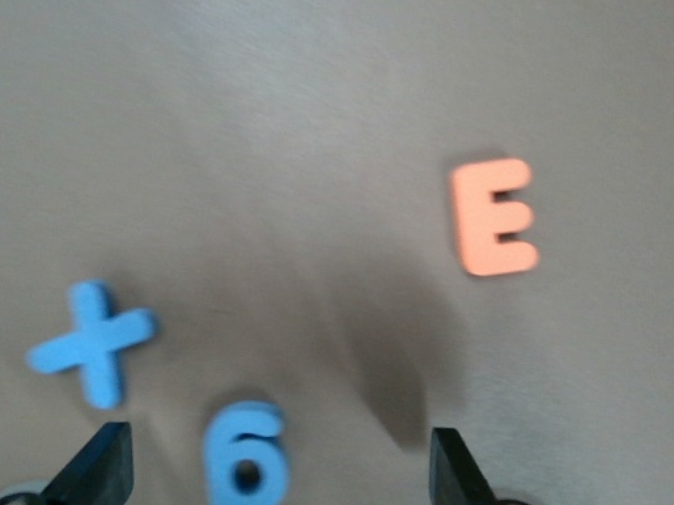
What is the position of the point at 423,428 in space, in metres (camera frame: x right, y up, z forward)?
(0.027, -0.055, 0.158)

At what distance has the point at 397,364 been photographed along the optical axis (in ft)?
0.512

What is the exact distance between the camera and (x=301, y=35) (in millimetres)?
148

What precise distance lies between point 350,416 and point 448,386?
1.25 inches

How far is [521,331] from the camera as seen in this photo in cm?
15.6

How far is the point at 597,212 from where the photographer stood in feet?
0.503

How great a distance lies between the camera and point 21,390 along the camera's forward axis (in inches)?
6.06

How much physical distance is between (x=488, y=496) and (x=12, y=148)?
0.531 feet

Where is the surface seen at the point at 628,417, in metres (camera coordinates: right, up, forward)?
(0.090, -0.051, 0.159)

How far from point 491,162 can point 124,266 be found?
0.112m

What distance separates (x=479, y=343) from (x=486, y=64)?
8.3 cm

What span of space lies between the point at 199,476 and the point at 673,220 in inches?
6.48

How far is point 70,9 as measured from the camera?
5.72 inches

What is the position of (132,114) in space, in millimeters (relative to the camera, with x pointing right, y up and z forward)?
(-61, 41, 148)

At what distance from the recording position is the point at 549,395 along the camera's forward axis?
0.158 meters

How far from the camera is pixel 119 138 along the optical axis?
0.149 meters

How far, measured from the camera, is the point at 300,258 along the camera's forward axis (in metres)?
0.153
